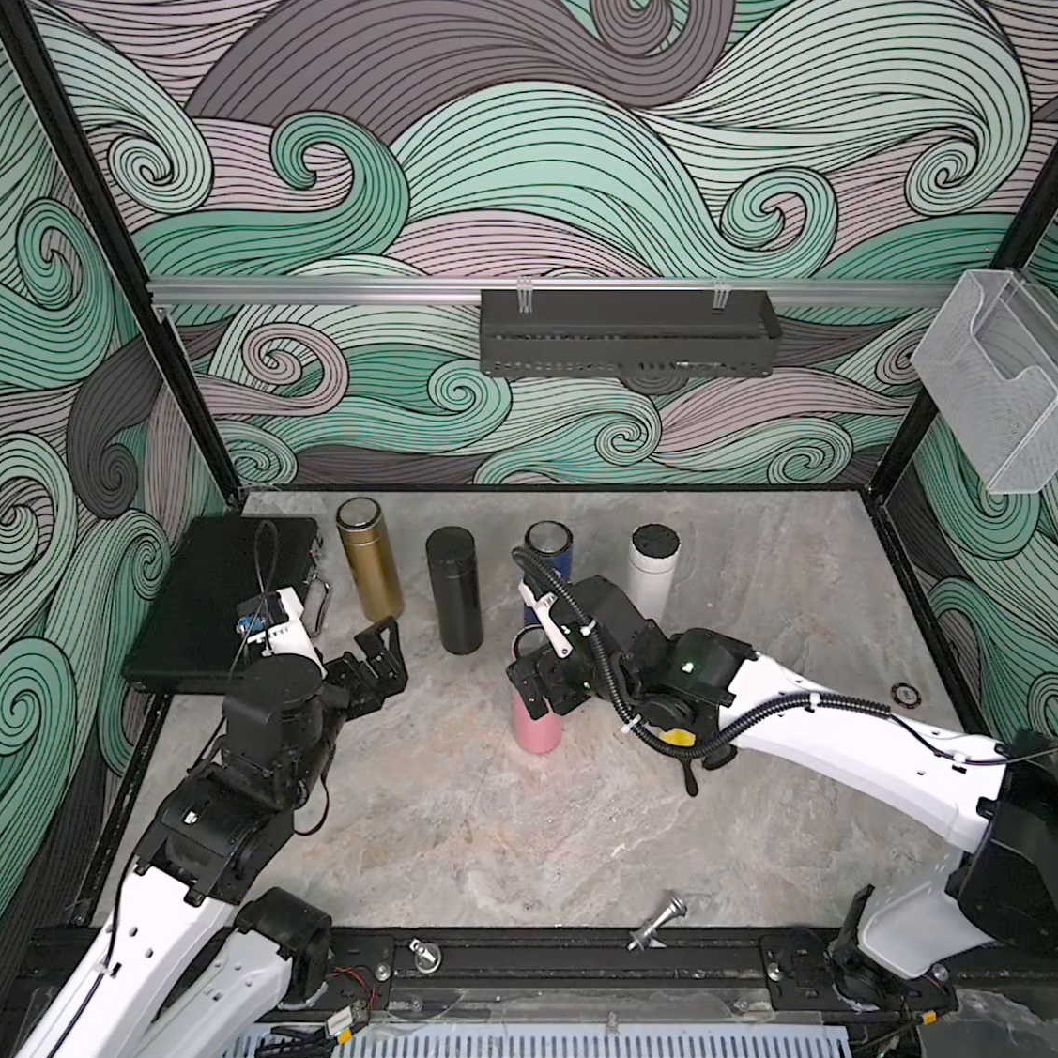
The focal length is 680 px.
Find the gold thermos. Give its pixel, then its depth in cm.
(362, 527), 89.4 cm
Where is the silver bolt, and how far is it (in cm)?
(649, 939), 77.1 cm
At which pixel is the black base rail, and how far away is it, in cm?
(366, 973), 74.3 cm
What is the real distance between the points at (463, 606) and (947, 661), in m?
0.760
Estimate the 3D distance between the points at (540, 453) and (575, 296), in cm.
32.7
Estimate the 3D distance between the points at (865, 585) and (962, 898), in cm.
71.8
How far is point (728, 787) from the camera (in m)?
0.893
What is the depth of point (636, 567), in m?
0.879
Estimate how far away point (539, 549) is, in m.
0.870
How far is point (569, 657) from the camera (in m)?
0.679
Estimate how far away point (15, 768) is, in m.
0.759
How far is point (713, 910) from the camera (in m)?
0.797
